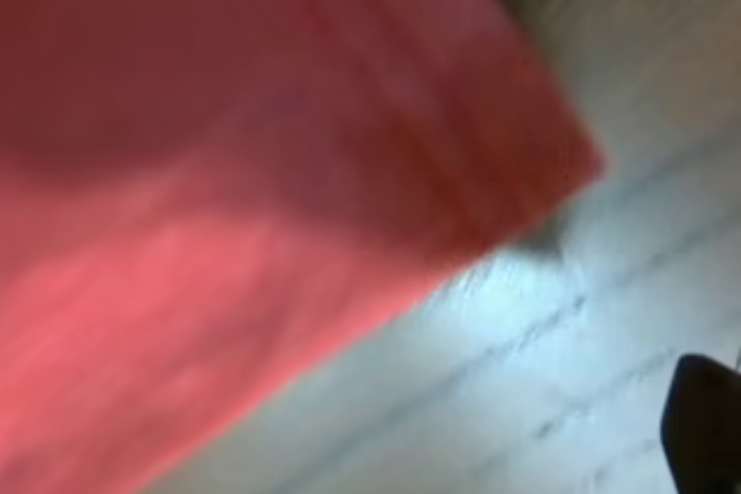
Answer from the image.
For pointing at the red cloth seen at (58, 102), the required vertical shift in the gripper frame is up.
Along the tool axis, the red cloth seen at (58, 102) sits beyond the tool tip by 18 mm.
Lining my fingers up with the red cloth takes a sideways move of 30 mm to the left.
